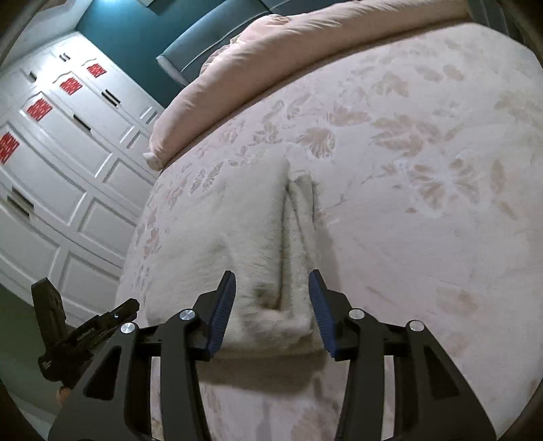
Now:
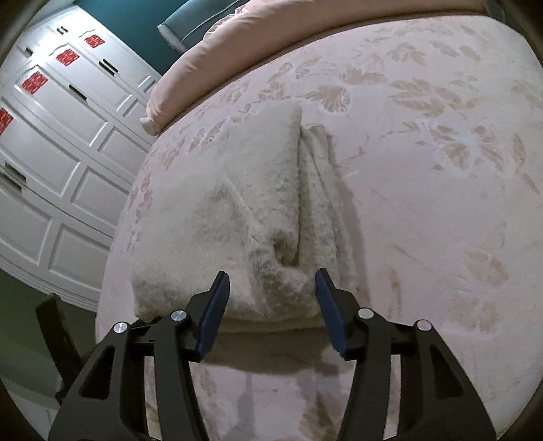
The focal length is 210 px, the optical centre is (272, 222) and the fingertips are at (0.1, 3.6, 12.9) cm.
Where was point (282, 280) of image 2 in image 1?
[267, 323]
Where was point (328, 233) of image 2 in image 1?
[303, 279]
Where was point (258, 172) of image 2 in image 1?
[249, 230]
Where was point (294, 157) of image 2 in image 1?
[278, 215]
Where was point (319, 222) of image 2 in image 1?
[295, 271]
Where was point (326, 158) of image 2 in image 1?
[308, 212]
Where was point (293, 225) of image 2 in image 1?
[275, 277]
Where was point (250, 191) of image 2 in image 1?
[242, 247]
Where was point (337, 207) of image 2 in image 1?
[314, 257]
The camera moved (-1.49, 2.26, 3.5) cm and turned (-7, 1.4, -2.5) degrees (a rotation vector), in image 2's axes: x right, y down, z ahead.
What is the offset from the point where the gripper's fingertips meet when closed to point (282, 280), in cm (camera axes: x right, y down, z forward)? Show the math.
Match in image 1: (267, 323)
Lens distortion: small
Without the rotation = (267, 323) rotated by (7, -1.4, 2.5) degrees = (259, 293)
Shift in x = 259 - 282 = -23 px
Pixels from centre = 259 - 272 = -13 px
Depth = (focal length * move right - pixels from centre * move ahead) / shift = (210 * (-1.49) - (-13) * 3.5) / (-23) = (-312.9 - (-45.5)) / (-23) = -267.4 / (-23) = 11.6 cm
Right of the camera = (x - centre x) * depth / focal length = (282 - 272) * 11.6 / 210 = 0.6 cm
Down from the camera = (y - centre y) * depth / focal length = (280 - 222) * 11.6 / 210 = 3.2 cm
From the fingertips = (right, down, depth) - fingertips = (0.6, 3.2, 11.6) - (0.1, 3.6, 12.9) = (0.5, -0.4, -1.3) cm
Would the fingertips close on that exact spot? yes
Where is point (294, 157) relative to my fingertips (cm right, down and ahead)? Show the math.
Match in image 1: (278, 215)
Lens distortion: too large to triangulate
Depth by eye ~ 15.5 cm
Right of the camera ~ 1.7 cm
Down from the camera ~ -5.0 cm
From the fingertips = (right, down, depth) - fingertips = (1.7, -5.0, 15.5) - (0.1, 3.6, 12.9) = (1.6, -8.6, 2.6) cm
Would the fingertips close on that exact spot? no
